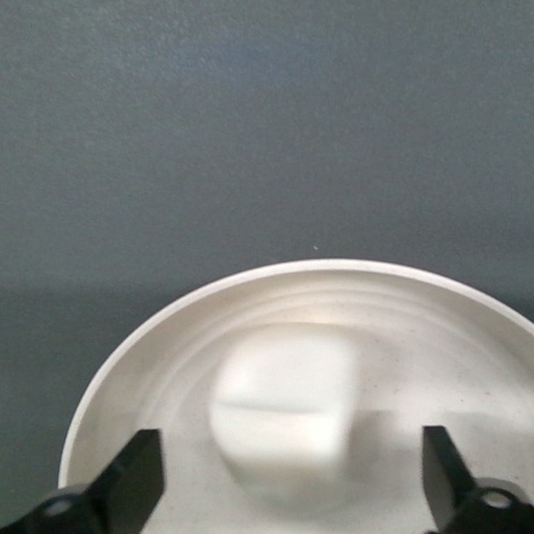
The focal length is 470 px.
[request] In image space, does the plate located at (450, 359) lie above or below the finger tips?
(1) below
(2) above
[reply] 2
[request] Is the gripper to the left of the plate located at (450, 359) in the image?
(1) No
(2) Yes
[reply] 2
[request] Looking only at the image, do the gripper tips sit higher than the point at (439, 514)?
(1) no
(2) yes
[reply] 2
